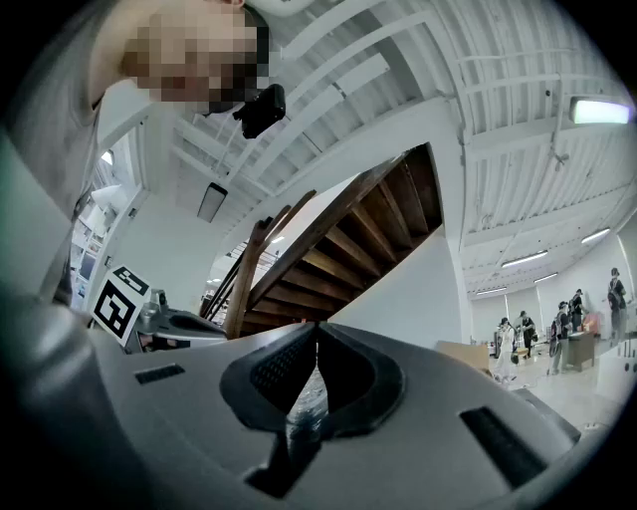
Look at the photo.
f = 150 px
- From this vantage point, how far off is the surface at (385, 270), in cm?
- 184.1 centimeters
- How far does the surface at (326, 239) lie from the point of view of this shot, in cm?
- 117.6 centimeters
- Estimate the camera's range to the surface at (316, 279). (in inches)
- 62.8 inches
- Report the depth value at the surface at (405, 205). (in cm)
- 129.2 centimeters
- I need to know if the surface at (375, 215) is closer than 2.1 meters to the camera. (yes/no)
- Yes
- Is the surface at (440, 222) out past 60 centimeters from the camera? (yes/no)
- Yes
